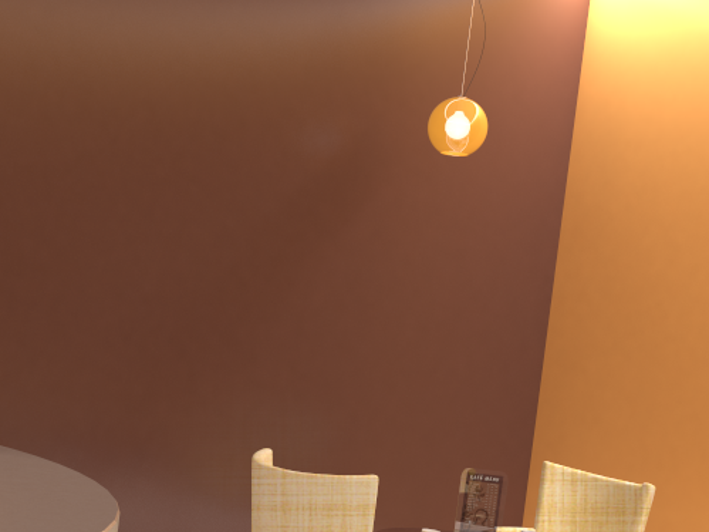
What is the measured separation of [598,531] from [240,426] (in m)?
1.85

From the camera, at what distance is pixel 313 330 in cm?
668

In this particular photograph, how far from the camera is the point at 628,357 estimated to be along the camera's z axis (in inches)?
280

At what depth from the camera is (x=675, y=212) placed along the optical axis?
7011 mm

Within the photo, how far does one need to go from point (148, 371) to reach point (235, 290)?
0.65 metres

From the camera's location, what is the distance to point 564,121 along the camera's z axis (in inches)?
304

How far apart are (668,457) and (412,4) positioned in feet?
9.10

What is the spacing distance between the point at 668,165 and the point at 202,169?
2589mm

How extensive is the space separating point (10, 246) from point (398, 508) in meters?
2.81

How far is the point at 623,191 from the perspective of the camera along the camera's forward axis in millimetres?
7347

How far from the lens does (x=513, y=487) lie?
7.56 meters

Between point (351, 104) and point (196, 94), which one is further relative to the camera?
point (351, 104)

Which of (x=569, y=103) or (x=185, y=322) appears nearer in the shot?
(x=185, y=322)

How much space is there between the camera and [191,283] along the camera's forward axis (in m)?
6.17

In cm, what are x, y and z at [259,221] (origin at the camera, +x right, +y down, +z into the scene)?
(-49, -23, 644)

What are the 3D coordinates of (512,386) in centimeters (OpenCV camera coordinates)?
(92, 71, 753)

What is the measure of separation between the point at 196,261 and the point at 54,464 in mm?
3212

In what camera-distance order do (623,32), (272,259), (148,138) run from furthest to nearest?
(623,32)
(272,259)
(148,138)

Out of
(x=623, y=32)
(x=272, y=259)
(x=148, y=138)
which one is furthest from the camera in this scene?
(x=623, y=32)

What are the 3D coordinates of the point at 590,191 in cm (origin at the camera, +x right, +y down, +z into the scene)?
(135, -42, 756)

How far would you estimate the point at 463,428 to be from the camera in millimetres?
7331

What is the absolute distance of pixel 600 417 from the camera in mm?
7223

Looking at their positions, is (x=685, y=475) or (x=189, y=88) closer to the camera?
(x=189, y=88)
